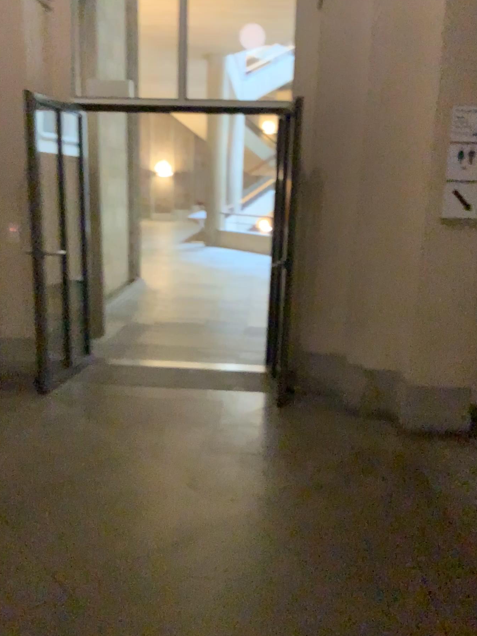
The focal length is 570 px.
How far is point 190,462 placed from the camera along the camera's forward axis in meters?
3.22

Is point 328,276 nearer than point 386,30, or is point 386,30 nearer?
point 386,30

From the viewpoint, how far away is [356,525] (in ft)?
8.74

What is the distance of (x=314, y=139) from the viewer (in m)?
3.99

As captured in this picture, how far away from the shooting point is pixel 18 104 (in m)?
4.08

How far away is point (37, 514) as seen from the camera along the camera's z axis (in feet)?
8.76

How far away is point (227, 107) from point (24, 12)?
1614 mm

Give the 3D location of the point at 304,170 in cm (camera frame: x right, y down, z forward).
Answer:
(47, -105, 407)

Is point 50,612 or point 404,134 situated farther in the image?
point 404,134

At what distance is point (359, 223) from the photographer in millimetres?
3876

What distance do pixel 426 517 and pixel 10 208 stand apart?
3.48m

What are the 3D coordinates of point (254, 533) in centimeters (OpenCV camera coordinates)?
(7, 97, 258)

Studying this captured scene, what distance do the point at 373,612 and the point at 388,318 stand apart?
2118 millimetres

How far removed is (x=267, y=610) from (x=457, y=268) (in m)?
2.25

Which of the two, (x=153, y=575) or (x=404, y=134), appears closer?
(x=153, y=575)

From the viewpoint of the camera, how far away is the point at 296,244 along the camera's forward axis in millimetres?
4207

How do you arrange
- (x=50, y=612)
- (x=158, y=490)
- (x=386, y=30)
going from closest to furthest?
(x=50, y=612) → (x=158, y=490) → (x=386, y=30)

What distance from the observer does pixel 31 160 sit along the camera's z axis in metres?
3.89

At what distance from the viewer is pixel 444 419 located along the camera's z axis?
3.66 m

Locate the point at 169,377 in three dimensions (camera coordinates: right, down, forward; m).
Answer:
(-0.56, 0.48, 4.59)

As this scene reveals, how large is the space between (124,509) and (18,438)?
3.55 ft

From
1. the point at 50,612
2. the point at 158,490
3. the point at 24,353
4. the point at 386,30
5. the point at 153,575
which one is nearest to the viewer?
the point at 50,612

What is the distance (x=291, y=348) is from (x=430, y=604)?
2425 millimetres
